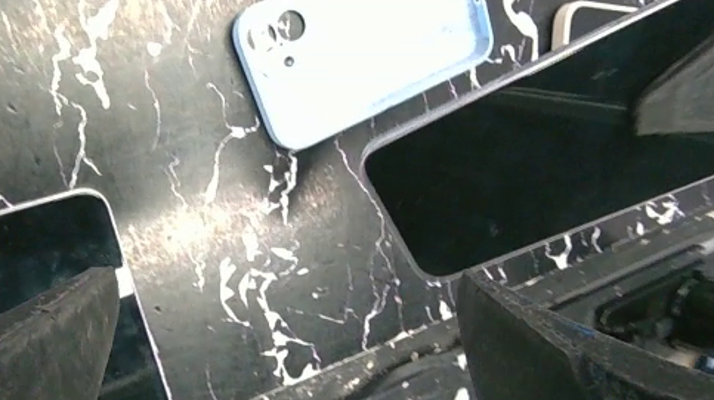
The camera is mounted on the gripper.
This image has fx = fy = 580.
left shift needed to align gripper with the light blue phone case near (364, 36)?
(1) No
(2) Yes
1
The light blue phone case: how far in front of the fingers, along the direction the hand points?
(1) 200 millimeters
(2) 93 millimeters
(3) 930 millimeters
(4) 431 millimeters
1
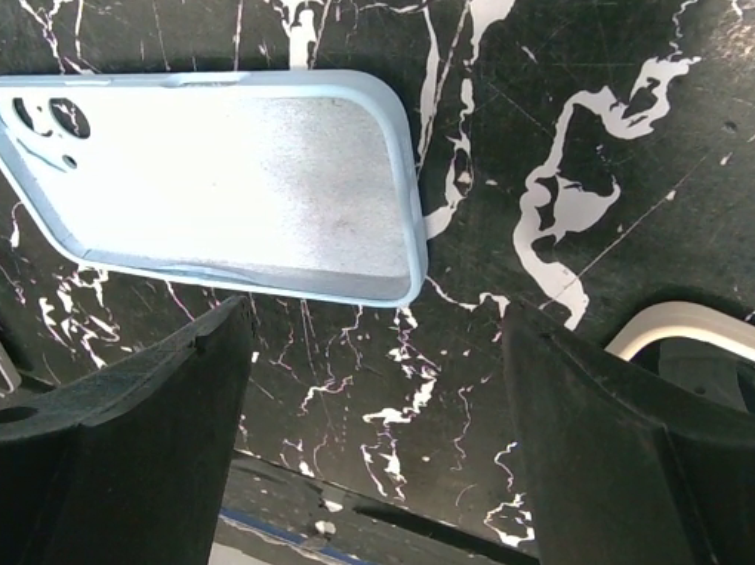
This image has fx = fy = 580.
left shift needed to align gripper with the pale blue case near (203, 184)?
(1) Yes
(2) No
1
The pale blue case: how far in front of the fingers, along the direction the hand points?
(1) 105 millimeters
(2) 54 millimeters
2
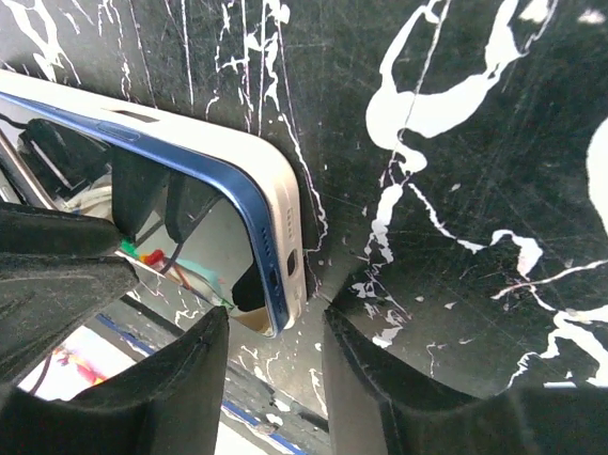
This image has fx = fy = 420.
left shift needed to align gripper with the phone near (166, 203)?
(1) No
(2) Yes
2
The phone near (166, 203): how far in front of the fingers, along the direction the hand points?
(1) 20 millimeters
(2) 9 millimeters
1
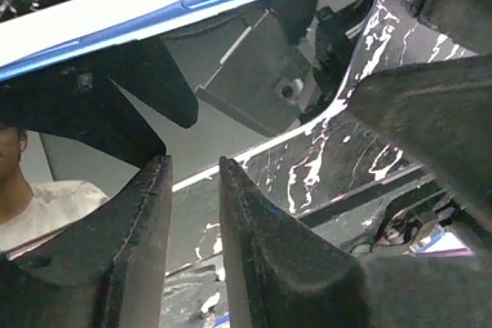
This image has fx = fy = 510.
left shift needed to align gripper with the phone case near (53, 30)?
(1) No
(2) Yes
2
